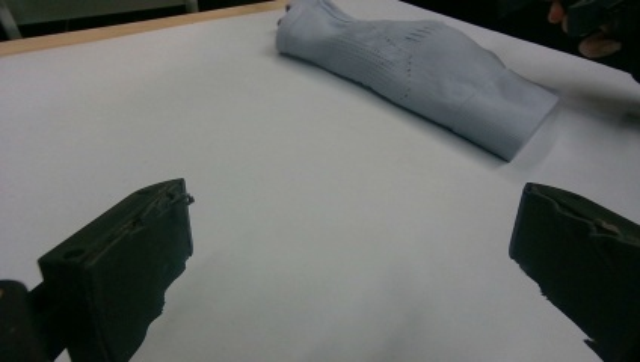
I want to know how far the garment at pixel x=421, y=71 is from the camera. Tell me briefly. Seen from the camera, the garment at pixel x=421, y=71 lies at a depth of 296 millimetres.
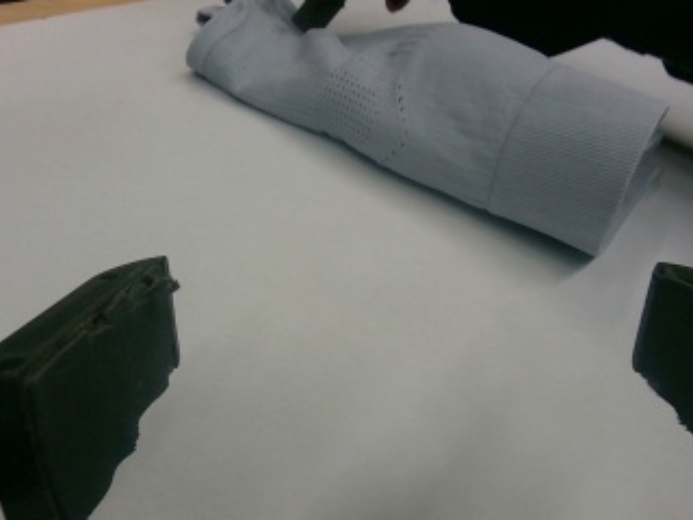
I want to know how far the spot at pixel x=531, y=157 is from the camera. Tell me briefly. Seen from the camera, the spot at pixel x=531, y=157 lies at a depth of 216 millimetres.
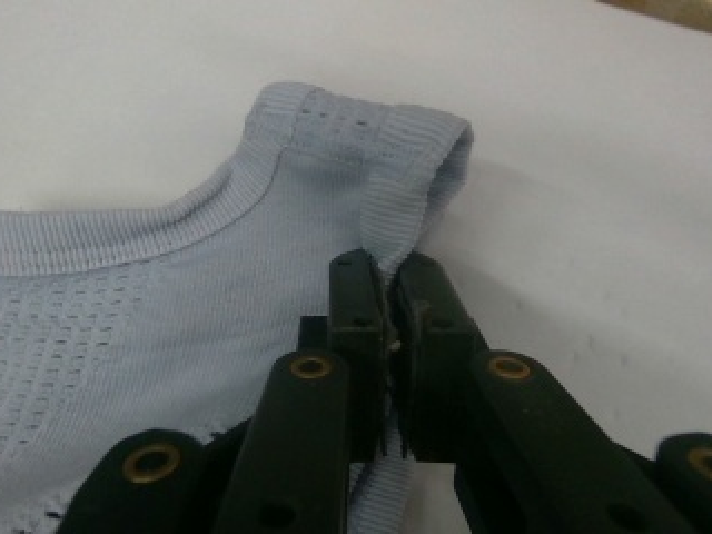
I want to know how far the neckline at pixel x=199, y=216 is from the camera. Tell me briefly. Seen from the camera, the neckline at pixel x=199, y=216 lies at a depth of 116 millimetres.
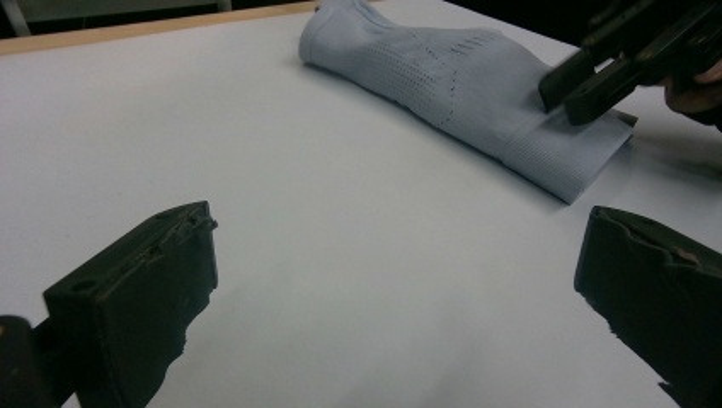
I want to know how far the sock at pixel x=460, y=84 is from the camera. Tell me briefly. Seen from the camera, the sock at pixel x=460, y=84 lies at a depth of 280 millimetres.
